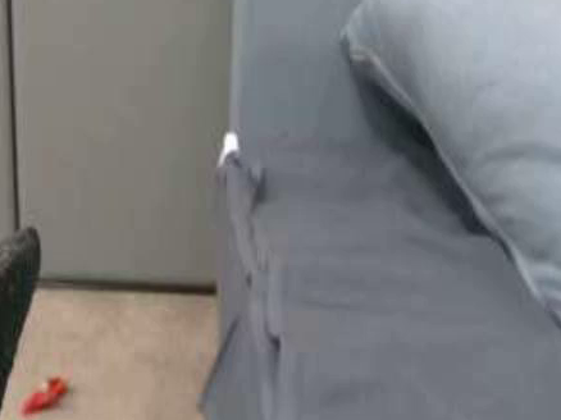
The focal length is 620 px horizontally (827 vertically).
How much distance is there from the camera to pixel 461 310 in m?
0.405

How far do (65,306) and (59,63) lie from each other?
1.113 ft

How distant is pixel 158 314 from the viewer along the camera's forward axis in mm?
1175

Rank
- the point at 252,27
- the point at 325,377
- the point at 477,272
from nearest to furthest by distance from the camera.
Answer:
1. the point at 325,377
2. the point at 477,272
3. the point at 252,27

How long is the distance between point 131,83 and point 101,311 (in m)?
0.324

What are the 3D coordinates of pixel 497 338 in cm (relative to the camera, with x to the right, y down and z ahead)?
(13.1, 5.9, 37.9)

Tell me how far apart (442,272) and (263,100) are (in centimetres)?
57.3

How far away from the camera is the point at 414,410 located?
0.969 feet

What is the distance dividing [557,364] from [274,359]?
0.166 metres

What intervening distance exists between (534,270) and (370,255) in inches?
4.98

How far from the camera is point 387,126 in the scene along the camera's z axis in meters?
0.997

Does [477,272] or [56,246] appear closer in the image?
[477,272]

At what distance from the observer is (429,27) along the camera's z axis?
67.9 centimetres

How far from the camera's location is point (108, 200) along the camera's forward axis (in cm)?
120.6

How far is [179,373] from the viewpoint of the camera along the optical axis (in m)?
1.013

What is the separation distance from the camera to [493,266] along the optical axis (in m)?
0.490

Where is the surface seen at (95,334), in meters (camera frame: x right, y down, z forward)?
(-0.328, 0.166, 1.080)

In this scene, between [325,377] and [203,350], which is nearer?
[325,377]

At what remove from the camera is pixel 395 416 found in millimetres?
289

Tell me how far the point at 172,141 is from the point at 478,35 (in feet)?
2.307

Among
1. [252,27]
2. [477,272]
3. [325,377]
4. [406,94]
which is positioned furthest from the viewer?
[252,27]

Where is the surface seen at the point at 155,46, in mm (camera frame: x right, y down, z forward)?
(-229, -222, 1133)
